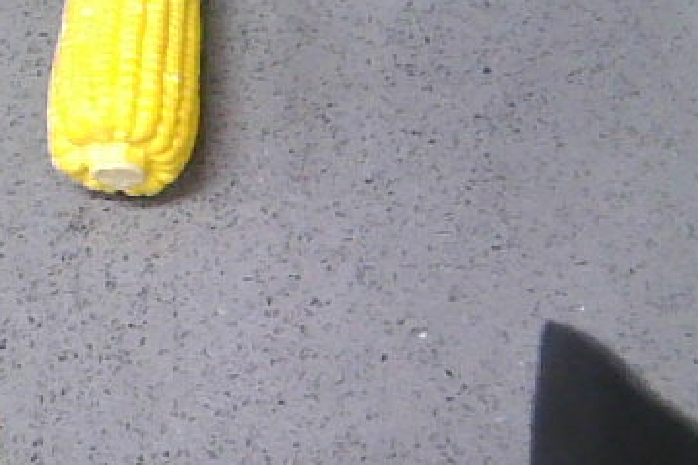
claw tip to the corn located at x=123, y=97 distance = 209 millimeters
